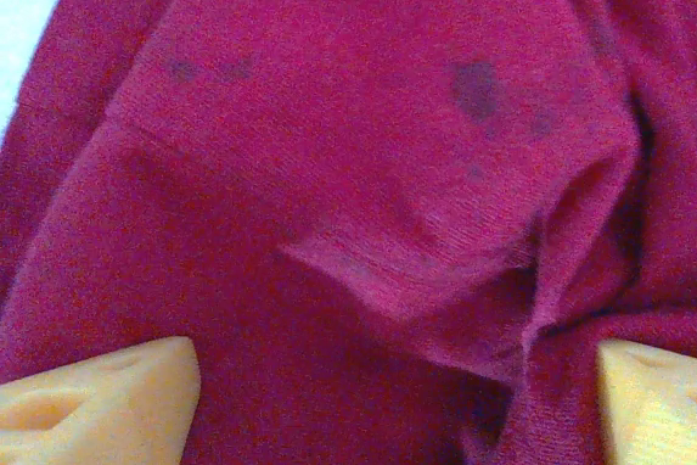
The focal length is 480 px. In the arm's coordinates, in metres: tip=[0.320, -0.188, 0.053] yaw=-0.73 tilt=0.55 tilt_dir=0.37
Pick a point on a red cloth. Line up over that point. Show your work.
Red cloth: at (414, 278)
Going straight down, the gripper lands at: (377, 352)
Error right in the picture ≈ 0.005 m
Error up in the picture ≈ 0.017 m
Picture right, in the arm's axes = (cos(yaw), sin(yaw)) = (cos(-0.73), sin(-0.73)) = (0.745, -0.667)
Picture up, in the arm's axes = (-sin(yaw), cos(yaw)) = (0.667, 0.745)
Move = error right × picture right + error up × picture up = 0.005 × (0.745, -0.667) + 0.017 × (0.667, 0.745) = (0.015, 0.009) m
New position = tip + move = (0.320, -0.188) + (0.015, 0.009) = (0.335, -0.179) m
Length of the move = √(0.015² + 0.009²) = 0.017 m
Lined up already (within 0.02 m)? 0.017 < 0.02, so yes
